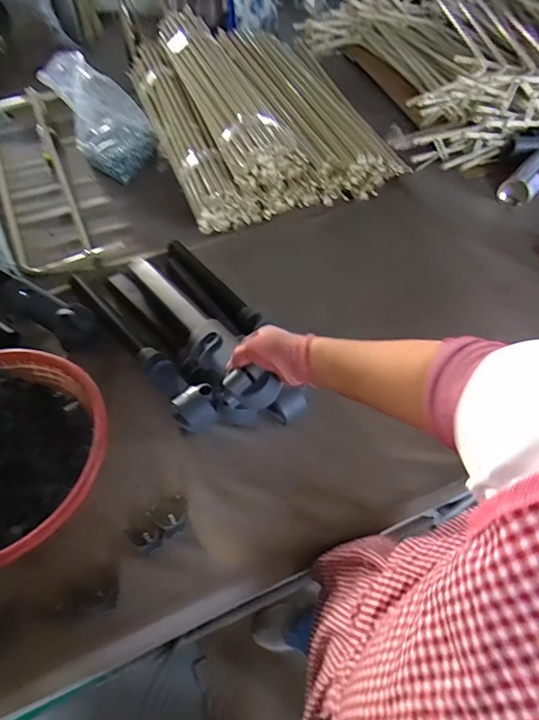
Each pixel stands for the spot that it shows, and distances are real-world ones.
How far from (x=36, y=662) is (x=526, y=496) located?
24.05 inches

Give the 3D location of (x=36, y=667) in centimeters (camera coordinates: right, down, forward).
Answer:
(-28.1, 37.0, 53.1)

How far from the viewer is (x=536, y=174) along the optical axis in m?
0.968

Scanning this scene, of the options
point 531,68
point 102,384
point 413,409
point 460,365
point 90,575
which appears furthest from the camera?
point 531,68

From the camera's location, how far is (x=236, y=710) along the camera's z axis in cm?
104.9

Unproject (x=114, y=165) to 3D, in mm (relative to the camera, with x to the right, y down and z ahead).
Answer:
(-360, -452, 1024)

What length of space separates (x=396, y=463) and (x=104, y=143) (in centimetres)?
98.0

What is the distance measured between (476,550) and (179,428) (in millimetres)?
550

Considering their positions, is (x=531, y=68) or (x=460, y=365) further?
(x=531, y=68)

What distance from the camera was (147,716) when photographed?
111.5cm

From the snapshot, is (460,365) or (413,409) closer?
(460,365)

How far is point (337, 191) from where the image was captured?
0.957m

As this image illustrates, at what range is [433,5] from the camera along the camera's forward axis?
1.416 metres

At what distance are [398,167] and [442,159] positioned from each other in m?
0.140

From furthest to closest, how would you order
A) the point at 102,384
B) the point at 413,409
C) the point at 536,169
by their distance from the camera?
the point at 536,169
the point at 102,384
the point at 413,409

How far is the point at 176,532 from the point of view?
1.992 ft

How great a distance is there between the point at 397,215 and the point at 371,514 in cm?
68.1

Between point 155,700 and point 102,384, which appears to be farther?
point 155,700

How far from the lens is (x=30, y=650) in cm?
53.1

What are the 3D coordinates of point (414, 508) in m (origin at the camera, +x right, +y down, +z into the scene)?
(0.211, 0.216, 0.641)

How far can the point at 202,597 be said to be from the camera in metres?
0.591

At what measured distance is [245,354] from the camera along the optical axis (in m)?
0.564

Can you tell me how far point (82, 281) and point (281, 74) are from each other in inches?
29.79
